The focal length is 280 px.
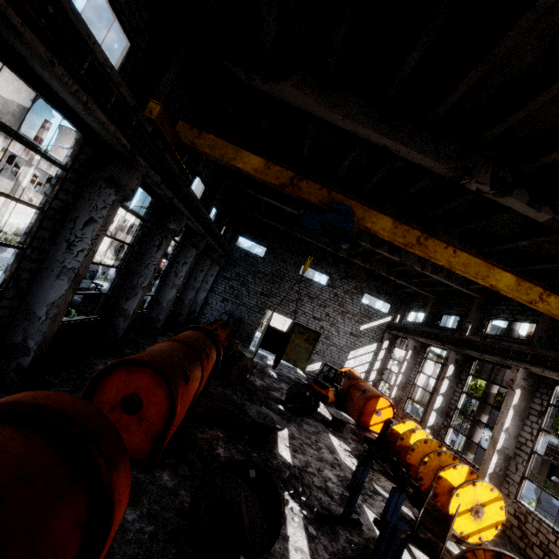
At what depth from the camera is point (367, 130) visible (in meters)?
7.86

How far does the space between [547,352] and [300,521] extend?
11.9 meters

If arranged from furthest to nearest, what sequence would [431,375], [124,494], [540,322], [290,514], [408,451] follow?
1. [431,375]
2. [540,322]
3. [408,451]
4. [290,514]
5. [124,494]

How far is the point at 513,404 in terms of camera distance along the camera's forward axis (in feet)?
40.1

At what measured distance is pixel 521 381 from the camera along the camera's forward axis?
12.3 m

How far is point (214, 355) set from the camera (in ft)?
38.8

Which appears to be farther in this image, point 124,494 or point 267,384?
point 267,384

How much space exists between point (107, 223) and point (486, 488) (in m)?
14.2

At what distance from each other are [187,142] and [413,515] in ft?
47.4

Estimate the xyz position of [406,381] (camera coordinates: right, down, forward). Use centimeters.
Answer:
(958, 767, 2106)

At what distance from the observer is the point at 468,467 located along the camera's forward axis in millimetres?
10094

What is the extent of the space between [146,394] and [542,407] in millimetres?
15361

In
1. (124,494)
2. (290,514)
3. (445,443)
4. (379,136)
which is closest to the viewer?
(124,494)

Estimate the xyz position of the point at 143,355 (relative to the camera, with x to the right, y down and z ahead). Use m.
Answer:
(-3.40, 1.91, 6.99)

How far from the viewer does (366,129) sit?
25.7ft

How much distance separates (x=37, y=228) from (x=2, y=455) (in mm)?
5477

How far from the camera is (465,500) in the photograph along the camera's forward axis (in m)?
9.12

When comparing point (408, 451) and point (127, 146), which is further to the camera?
point (408, 451)

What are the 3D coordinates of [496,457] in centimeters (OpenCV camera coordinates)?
(934, 765, 1202)

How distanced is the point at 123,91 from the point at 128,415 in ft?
23.2

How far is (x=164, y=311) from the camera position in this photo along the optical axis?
15797 millimetres

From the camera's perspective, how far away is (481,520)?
909 centimetres

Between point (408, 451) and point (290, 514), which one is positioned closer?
point (290, 514)
